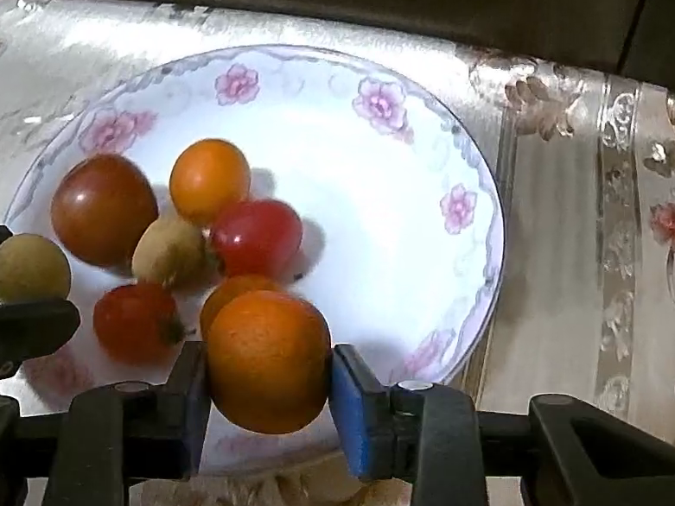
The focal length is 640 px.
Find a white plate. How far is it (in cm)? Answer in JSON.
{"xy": [391, 189], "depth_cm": 24.3}
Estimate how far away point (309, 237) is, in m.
0.240
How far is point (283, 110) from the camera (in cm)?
27.2
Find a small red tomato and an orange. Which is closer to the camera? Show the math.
Small red tomato: pixel (257, 236), depth ≈ 21.6 cm
Orange: pixel (266, 344), depth ≈ 12.5 cm
Comparison: 12.5 < 21.6
Closer to the camera: orange
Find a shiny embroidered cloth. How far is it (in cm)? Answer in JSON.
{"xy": [636, 294], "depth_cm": 21.4}
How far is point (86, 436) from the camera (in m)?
0.079
